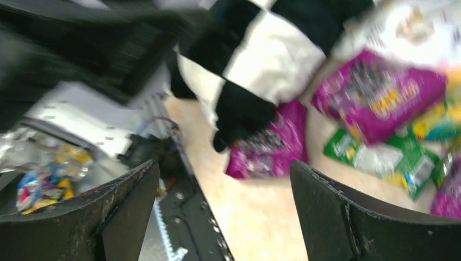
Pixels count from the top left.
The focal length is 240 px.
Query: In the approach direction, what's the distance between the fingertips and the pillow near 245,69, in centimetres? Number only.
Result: 26
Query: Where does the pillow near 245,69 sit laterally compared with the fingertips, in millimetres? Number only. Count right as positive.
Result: +30
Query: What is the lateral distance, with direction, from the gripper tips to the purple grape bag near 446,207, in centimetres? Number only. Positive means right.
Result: +26
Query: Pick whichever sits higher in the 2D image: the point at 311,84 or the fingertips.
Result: the point at 311,84
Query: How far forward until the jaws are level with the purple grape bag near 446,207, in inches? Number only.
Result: 1
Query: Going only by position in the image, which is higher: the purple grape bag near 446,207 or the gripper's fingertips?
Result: the gripper's fingertips
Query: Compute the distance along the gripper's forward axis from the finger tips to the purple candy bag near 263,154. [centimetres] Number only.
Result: 17
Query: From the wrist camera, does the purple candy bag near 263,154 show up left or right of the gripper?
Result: right
